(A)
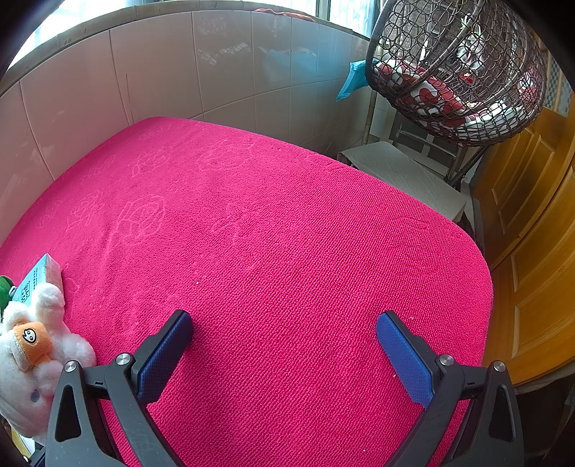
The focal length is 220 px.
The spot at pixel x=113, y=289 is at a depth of 12.1 cm.
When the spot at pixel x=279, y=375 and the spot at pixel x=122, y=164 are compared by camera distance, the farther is the spot at pixel x=122, y=164.
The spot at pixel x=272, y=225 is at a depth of 15.5 cm.
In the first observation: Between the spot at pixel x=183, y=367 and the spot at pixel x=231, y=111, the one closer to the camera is the spot at pixel x=183, y=367.
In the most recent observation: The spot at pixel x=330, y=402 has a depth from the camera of 8.9 cm.
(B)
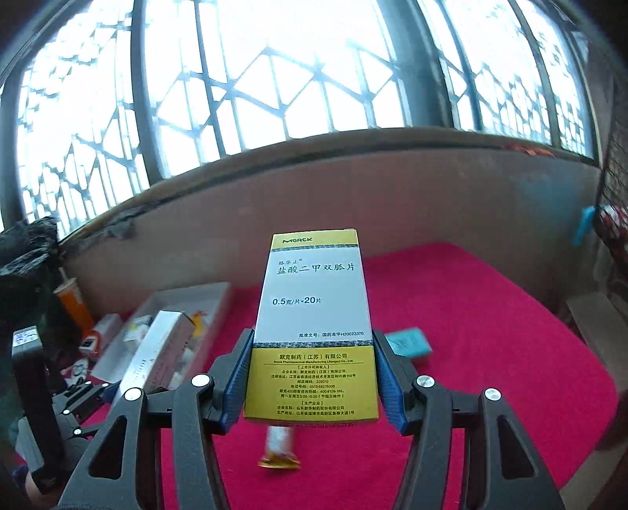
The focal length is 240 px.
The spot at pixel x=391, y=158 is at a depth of 49.4 cm.
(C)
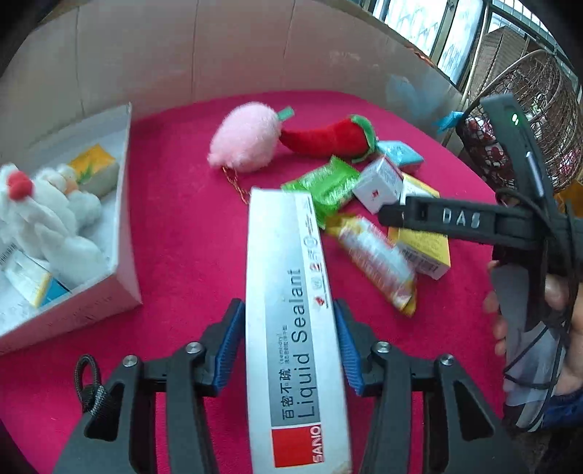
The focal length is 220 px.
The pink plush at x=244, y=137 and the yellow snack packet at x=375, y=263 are 14.6 cm apart.
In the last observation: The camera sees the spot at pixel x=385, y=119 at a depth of 42.6 cm.
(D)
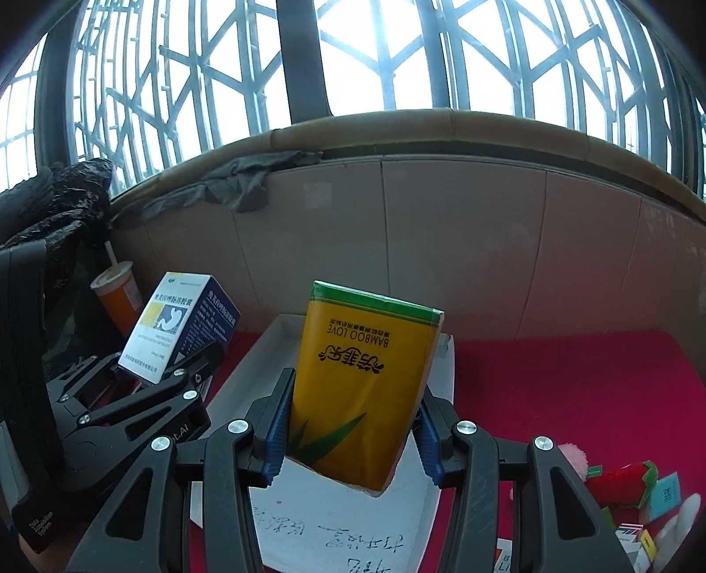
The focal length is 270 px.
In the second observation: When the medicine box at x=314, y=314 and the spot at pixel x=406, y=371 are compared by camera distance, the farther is the medicine box at x=314, y=314.
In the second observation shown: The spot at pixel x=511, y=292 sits 33.9 cm from the camera.
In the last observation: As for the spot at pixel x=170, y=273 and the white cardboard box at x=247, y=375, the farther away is the white cardboard box at x=247, y=375.
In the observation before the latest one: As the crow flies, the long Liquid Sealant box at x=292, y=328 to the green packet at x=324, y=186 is 13.6 cm.
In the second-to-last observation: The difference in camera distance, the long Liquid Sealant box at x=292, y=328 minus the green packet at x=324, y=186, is -10.0 cm.
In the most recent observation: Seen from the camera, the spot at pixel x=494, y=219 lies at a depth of 27.1 cm.
